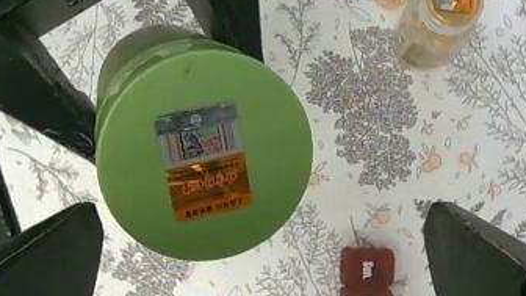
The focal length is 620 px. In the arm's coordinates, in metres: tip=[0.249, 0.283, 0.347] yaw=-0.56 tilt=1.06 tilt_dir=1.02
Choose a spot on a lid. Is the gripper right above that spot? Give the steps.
Lid: at (205, 133)
Where the gripper would land: (258, 219)
Offset right in the picture ≈ -0.011 m
Offset up in the picture ≈ 0.018 m
Picture right, in the arm's axes = (cos(yaw), sin(yaw)) = (cos(-0.56), sin(-0.56)) = (0.847, -0.531)
Picture up, in the arm's axes = (-sin(yaw), cos(yaw)) = (0.531, 0.847)
Move = offset right * picture right + offset up * picture up = -0.011 * (0.847, -0.531) + 0.018 * (0.531, 0.847) = (0.000, 0.021) m
Target = tip + move = (0.249, 0.283) + (0.000, 0.021) = (0.249, 0.304) m
Distance to move = sqrt(0.000^2 + 0.021^2) = 0.021 m
Lined up (within 0.02 m)? 0.021 >= 0.02, so no
